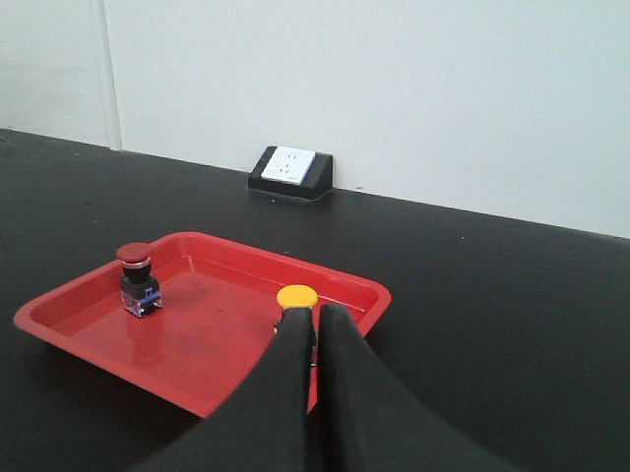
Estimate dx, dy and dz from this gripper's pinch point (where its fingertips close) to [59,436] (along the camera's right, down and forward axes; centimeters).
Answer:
(-20.6, 14.5, 27.6)

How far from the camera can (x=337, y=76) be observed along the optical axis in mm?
908

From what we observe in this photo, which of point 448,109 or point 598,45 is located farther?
point 448,109

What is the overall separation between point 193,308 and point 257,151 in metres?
0.54

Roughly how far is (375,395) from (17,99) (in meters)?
1.54

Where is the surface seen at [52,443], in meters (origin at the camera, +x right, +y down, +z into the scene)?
(-0.208, 0.179, 0.389)

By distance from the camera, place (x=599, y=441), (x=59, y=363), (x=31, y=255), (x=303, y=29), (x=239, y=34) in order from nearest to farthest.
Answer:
(x=599, y=441), (x=59, y=363), (x=31, y=255), (x=303, y=29), (x=239, y=34)

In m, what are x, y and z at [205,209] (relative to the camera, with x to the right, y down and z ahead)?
(-0.193, -0.019, 0.861)

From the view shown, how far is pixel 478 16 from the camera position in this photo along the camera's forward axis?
0.77 m

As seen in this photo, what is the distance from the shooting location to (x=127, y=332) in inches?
20.48

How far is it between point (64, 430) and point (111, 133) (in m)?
0.95

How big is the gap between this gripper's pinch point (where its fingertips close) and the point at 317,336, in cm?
0.8

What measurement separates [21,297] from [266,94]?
0.59 metres

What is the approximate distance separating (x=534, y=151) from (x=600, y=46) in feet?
0.59

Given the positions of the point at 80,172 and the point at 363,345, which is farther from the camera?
the point at 80,172

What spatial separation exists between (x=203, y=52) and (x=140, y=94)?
0.706 feet

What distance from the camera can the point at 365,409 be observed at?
0.07 m

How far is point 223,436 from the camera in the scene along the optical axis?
0.216 ft

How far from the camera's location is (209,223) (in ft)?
2.65

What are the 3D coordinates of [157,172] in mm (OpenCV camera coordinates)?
(-338, -105, 1055)

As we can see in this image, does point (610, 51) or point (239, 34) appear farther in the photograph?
point (239, 34)

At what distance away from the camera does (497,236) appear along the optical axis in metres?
0.79

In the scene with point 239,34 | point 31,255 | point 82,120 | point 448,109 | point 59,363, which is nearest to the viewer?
point 59,363

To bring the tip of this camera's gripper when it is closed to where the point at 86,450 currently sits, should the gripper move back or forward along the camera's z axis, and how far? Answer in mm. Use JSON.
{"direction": "forward", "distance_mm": 263}

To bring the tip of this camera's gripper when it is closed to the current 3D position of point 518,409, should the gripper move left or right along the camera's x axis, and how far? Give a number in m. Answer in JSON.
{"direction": "right", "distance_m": 0.184}

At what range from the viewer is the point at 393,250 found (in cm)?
73.3

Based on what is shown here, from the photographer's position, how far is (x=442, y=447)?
0.06 m
